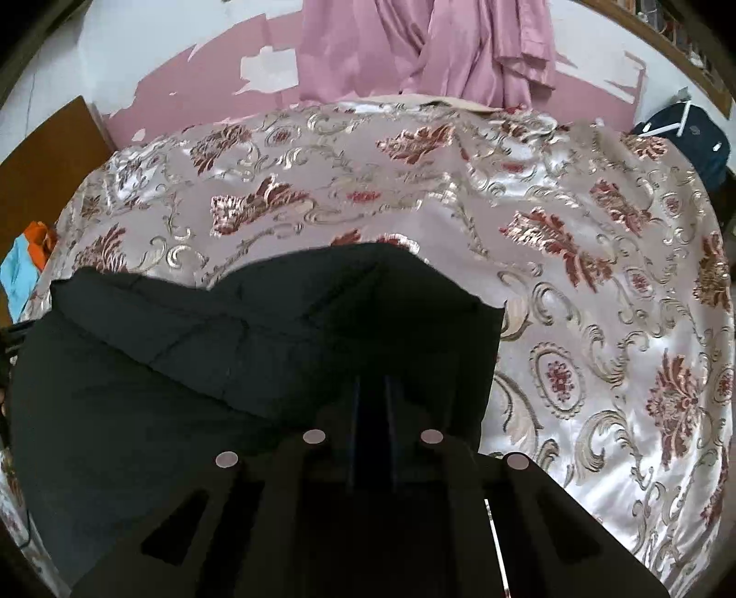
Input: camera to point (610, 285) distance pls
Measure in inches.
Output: 11.0 in.
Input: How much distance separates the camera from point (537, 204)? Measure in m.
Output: 0.353 m.
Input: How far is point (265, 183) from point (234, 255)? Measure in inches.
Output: 8.8 in.
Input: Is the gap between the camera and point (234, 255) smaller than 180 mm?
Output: No.
